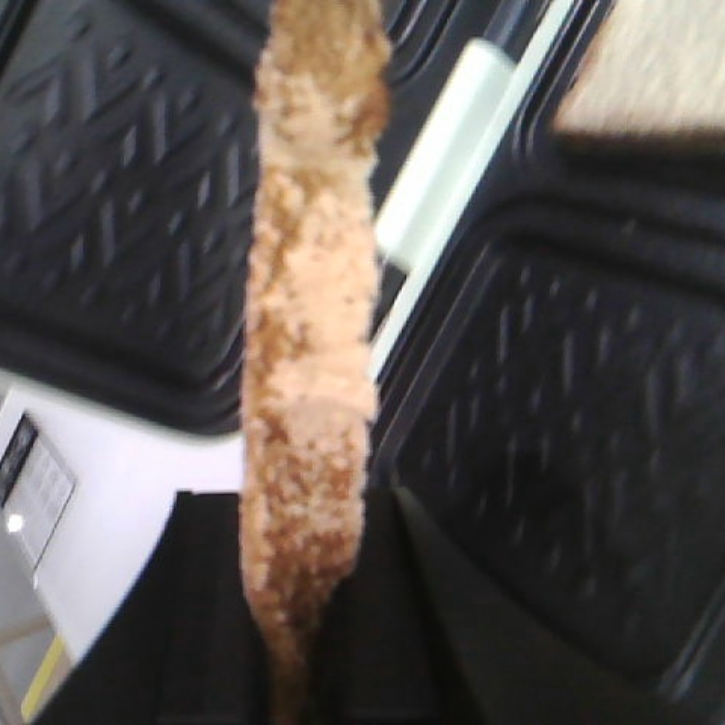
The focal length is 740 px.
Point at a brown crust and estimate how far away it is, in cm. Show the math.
Pixel: (322, 94)
Edges: (245, 358), (366, 363)
Span in the image = sqrt((366 - 245)^2 + (363 - 358)^2) = 121 px
Real span: about 1.3 cm
Distance from the camera = focal length * real span / span in the image = 740 * 1.3 / 121 = 8.0 cm
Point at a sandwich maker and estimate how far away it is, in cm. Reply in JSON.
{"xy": [30, 169], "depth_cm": 21.5}
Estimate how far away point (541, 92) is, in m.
0.26
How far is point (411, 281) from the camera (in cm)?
26.8
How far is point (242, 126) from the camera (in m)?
0.24
